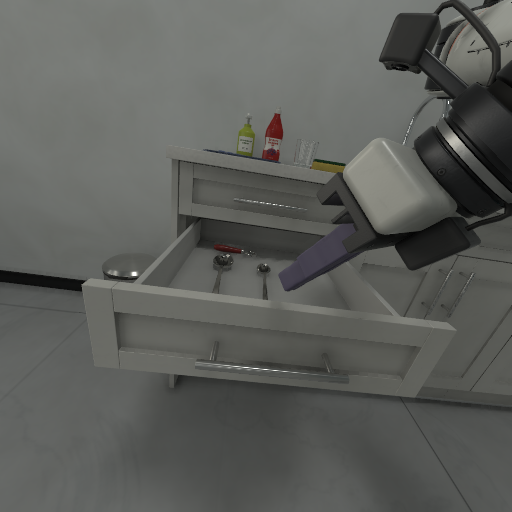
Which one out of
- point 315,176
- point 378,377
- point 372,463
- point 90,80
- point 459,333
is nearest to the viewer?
point 378,377

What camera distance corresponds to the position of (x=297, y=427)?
0.860 meters

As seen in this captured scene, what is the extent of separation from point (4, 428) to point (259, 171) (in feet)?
3.714

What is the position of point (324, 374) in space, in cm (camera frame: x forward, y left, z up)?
(29.2, -8.9, -15.5)

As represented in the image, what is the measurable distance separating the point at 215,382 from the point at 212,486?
34.1 cm

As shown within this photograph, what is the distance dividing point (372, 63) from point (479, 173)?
1254 mm

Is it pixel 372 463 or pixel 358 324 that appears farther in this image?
pixel 372 463

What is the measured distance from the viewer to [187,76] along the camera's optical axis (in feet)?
3.264

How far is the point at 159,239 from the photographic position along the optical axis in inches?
50.63

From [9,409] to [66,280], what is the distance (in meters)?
0.772

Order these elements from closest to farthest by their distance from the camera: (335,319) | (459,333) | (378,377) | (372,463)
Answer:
(335,319), (378,377), (372,463), (459,333)

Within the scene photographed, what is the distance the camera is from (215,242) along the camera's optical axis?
0.797m

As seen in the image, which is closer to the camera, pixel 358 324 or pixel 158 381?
pixel 358 324

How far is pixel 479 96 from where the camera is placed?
0.107m

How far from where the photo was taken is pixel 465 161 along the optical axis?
0.113 m

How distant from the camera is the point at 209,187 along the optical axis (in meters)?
0.629

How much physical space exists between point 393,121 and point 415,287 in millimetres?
821

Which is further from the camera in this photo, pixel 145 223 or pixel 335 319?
pixel 145 223

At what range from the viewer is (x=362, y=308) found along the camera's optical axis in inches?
18.98

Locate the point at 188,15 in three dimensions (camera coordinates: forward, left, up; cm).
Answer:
(91.7, 27.6, 98.5)

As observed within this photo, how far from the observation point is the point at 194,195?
0.636 metres

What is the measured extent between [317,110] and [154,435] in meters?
1.472

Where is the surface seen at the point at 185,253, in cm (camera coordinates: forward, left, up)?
(61.7, 19.4, 0.7)
